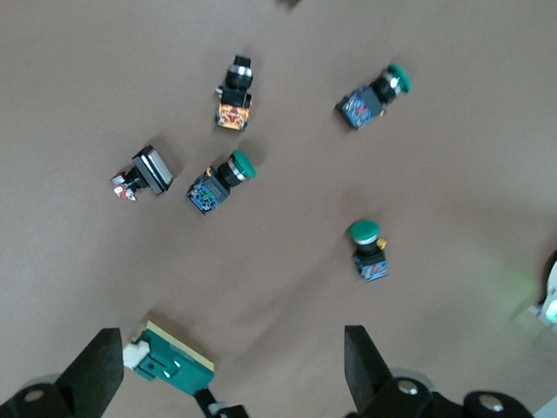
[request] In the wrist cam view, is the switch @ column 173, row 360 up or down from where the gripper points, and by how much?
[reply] down by 194 mm
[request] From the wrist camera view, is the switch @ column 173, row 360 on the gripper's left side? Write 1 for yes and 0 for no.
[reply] 1
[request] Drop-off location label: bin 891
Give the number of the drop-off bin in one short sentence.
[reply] The drop-off bin is number 891.
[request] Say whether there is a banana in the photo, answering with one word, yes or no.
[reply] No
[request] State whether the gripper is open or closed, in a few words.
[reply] The gripper is open.
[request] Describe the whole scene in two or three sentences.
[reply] Several small components that look like push buttons or switches are scattered on a plain greyish-beige surface, some with green caps and one with an orange, patterned base. A teal part with a cream edge lies near the bottom left, and a pale object with a green glow is partly visible at the right edge. Two dark gripper fingers reach in from the bottom of the photo.
